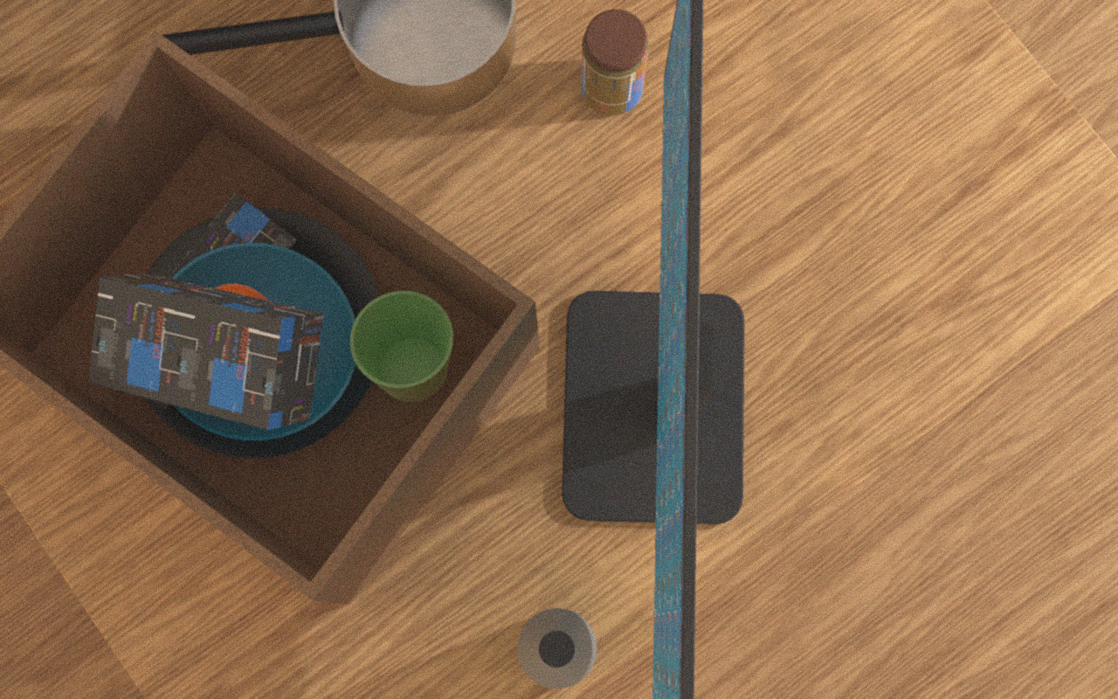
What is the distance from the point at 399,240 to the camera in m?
1.422

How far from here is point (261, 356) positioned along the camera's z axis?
1251 millimetres

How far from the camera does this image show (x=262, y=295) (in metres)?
1.381

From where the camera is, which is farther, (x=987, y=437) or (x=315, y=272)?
(x=987, y=437)

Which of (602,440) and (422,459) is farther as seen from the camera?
(602,440)

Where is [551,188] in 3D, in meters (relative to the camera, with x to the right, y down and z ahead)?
(-0.007, -0.157, 1.549)

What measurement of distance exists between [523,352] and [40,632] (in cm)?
105.0

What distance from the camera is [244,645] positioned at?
58.07 inches

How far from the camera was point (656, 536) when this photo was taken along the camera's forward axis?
4.320 feet

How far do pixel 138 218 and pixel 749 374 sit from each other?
0.610 metres

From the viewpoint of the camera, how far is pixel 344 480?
1498 millimetres

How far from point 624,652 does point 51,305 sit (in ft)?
2.055

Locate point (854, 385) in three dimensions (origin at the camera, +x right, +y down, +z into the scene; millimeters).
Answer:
(282, 35, 1514)

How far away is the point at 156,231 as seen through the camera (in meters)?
1.541

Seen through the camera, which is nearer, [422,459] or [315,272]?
[422,459]

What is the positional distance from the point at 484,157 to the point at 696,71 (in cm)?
52.5

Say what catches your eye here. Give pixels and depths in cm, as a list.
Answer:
- bottle (556, 648): 131.0 cm
- cup (403, 344): 147.5 cm

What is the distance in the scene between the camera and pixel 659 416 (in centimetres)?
132.7
